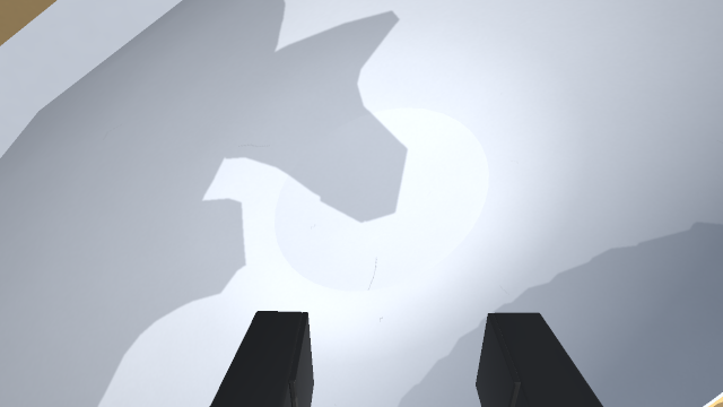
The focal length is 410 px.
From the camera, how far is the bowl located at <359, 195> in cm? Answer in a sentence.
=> The depth is 10.1 cm.
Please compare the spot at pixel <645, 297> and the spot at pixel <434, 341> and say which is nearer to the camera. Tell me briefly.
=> the spot at pixel <645, 297>
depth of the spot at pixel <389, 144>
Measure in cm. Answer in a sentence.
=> It's 9.5 cm away.
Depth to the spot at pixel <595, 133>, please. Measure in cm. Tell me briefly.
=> Roughly 9.5 cm.
